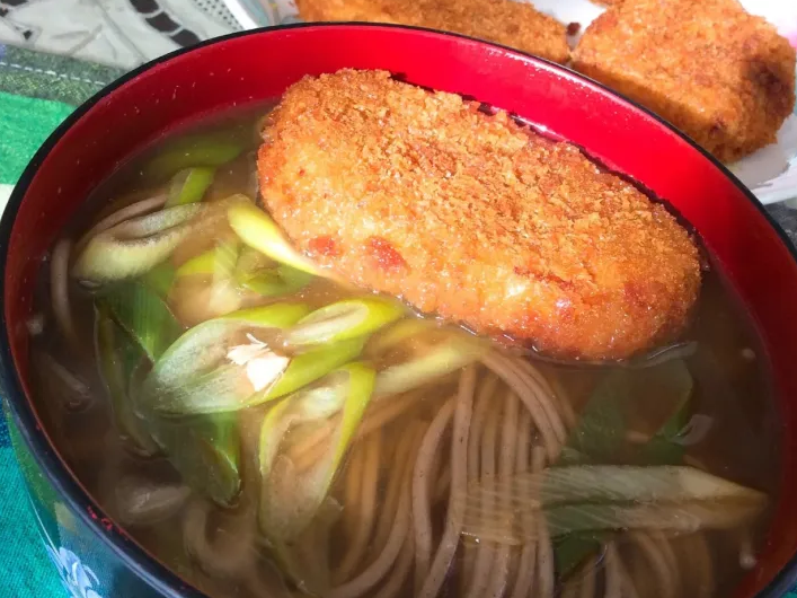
Depth reading at the fried croquette at (475, 216), in millimetres? about 228 mm
The sliced green onion at (609, 501) is how far from the camera, in millimetres? about 197 mm
Does point (750, 113) or point (463, 536) sit farther from the camera? point (750, 113)
Depth estimate for point (294, 287), please. (in millimetres) about 218 mm
Judge whether point (596, 310) lies more than 100 mm away from the camera. yes
The sliced green onion at (609, 501) and the fried croquette at (475, 216): distance, in millimetres? about 60 mm
Between point (463, 536) and point (596, 310), how far is it, in millimetres? about 51 mm
Please compute the straight-line distance between point (750, 113) and point (294, 287). (in millimetres) about 140 mm
